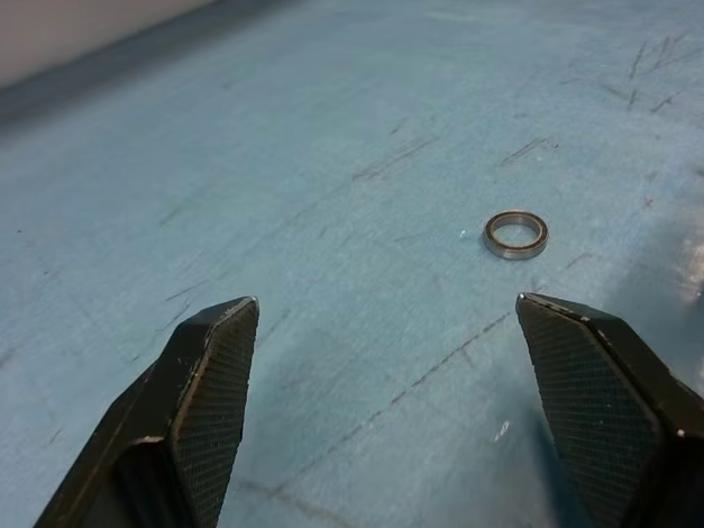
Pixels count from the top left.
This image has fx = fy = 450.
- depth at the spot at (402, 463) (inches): 4
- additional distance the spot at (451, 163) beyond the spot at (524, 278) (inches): 2
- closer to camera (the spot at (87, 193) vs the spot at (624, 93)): spot at (624, 93)
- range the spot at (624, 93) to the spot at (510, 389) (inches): 6
